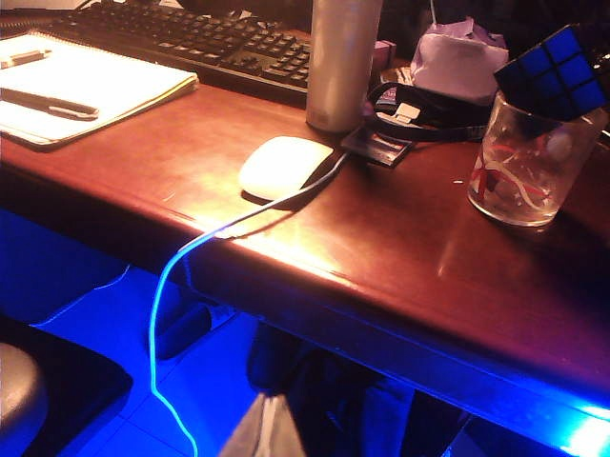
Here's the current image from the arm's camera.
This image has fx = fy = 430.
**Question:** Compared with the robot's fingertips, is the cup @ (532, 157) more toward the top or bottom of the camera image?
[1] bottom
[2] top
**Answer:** [2]

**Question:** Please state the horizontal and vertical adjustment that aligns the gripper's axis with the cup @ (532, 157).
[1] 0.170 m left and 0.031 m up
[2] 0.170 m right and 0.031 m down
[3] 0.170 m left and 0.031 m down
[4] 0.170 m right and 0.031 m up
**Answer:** [2]

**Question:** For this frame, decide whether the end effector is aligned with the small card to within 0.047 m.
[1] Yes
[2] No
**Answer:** [2]

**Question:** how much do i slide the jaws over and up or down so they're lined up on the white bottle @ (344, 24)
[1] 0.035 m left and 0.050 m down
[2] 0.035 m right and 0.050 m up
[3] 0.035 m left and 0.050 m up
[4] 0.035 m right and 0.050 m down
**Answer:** [2]

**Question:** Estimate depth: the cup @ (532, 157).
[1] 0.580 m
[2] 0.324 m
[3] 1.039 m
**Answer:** [2]

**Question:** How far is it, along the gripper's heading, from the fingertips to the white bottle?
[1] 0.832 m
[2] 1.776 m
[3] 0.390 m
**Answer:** [3]

